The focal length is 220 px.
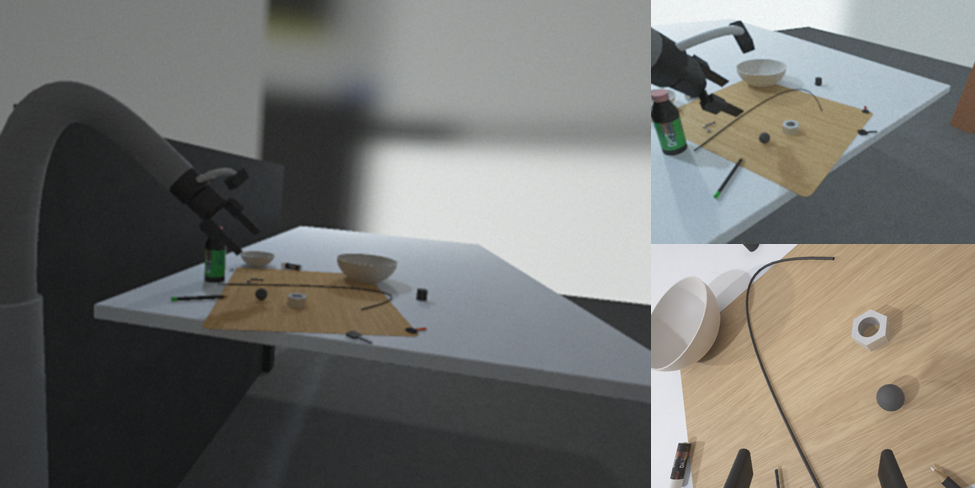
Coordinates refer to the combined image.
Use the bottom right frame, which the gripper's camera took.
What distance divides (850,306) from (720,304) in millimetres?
278

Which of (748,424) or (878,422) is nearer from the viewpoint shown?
(878,422)

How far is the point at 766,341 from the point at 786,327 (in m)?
0.040

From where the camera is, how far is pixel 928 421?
0.709 ft

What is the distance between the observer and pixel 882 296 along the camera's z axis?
27.8 centimetres

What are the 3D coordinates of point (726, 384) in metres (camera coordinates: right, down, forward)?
(-0.141, 0.031, 0.366)

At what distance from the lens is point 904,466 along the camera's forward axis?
0.215 m

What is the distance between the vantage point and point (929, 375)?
0.227 meters

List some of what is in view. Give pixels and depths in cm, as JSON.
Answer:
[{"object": "battery", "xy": [679, 465], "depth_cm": 34.1}, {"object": "nut", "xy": [867, 322], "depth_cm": 26.7}, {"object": "ball", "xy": [890, 397], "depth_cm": 21.3}, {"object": "bolt", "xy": [777, 478], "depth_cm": 26.8}, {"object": "bowl", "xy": [683, 325], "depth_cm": 45.9}]

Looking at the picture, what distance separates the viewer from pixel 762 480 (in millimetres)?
283

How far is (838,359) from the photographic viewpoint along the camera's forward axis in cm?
28.2

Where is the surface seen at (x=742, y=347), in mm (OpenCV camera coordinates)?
(-117, -31, 373)

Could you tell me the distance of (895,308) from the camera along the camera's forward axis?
0.871ft

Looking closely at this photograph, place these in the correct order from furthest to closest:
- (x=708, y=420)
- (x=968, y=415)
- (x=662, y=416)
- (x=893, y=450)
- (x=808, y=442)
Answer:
(x=662, y=416), (x=708, y=420), (x=808, y=442), (x=893, y=450), (x=968, y=415)

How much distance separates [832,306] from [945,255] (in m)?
0.142

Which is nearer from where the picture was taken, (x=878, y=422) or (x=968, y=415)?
(x=968, y=415)

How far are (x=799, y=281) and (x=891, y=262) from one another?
5.50 inches

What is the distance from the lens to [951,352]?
0.736ft
